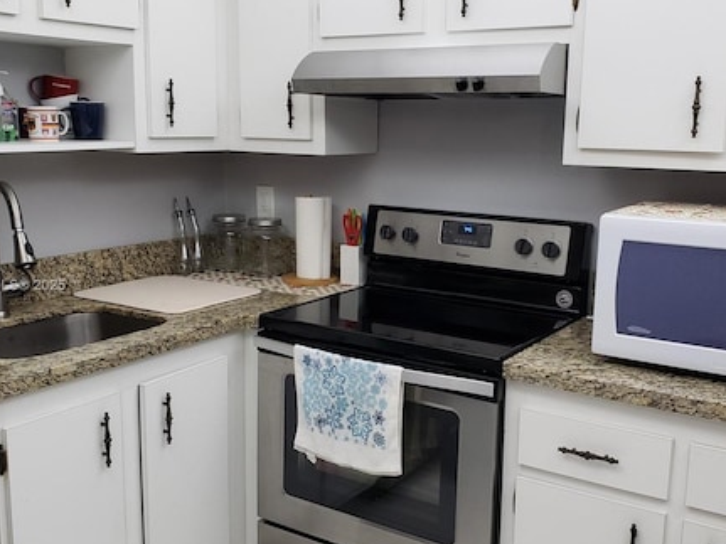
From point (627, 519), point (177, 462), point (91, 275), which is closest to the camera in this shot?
point (627, 519)

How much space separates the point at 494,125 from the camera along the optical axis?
8.51ft

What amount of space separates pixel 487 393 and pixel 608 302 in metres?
0.35

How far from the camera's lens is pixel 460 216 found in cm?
263

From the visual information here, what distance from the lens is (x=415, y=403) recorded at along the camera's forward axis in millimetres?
2081

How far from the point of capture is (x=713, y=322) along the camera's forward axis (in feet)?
5.88

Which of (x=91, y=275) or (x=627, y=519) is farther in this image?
(x=91, y=275)

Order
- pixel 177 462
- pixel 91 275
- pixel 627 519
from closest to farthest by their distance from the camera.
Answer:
pixel 627 519
pixel 177 462
pixel 91 275

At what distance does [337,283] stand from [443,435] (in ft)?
2.88

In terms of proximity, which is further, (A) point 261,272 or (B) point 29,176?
(A) point 261,272

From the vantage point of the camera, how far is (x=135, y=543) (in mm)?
2178

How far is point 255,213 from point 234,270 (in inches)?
9.4

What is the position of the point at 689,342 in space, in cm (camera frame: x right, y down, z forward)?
(72, 16, 182)

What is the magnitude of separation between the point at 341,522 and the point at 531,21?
143cm

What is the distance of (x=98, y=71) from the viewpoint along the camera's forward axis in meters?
2.57

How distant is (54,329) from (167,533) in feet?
2.23

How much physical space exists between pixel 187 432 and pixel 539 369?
979mm

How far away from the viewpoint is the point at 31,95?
2548 mm

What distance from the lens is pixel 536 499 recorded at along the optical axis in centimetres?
198

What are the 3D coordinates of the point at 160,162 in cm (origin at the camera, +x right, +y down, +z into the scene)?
(-72, -39, 300)

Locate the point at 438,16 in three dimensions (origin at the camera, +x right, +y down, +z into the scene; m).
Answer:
(0.21, -0.71, 2.34)

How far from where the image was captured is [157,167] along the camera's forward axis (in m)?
2.99

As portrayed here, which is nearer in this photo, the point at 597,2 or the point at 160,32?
the point at 597,2
